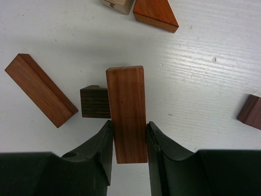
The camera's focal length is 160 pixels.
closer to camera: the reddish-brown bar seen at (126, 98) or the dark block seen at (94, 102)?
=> The reddish-brown bar
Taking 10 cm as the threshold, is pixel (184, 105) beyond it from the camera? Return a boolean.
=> True
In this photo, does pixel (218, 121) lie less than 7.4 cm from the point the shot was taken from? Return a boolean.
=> False
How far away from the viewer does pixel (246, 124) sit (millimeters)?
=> 161 mm
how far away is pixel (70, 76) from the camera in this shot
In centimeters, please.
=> 18.5 cm
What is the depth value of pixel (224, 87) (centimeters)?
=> 16.6 cm
